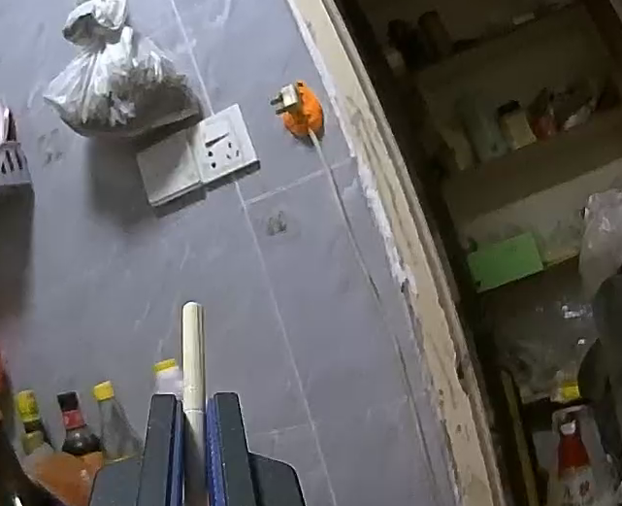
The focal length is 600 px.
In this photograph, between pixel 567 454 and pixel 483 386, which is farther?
pixel 567 454

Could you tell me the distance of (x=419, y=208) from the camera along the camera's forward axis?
74.8 cm

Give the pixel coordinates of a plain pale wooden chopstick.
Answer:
(191, 354)

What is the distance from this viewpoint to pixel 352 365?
0.74 meters

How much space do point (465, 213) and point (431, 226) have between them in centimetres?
123.3

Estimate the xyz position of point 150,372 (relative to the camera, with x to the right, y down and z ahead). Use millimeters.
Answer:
(-226, 172, 820)

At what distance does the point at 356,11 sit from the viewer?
1.60 m

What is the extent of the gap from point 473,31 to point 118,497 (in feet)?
6.93

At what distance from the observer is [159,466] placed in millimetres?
91

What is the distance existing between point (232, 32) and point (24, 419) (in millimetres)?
656

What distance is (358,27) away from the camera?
1548mm

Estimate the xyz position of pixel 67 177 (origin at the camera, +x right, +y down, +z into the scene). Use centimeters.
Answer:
(-37.6, -12.0, 86.9)

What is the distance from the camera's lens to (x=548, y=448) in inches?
63.77

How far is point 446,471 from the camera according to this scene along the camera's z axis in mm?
701

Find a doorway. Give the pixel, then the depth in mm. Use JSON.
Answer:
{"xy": [530, 151], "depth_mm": 1901}

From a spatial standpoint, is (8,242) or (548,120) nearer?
(8,242)

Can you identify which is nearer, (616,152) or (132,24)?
(132,24)

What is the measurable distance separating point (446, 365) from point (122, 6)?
0.65 metres

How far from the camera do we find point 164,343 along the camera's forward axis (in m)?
0.81
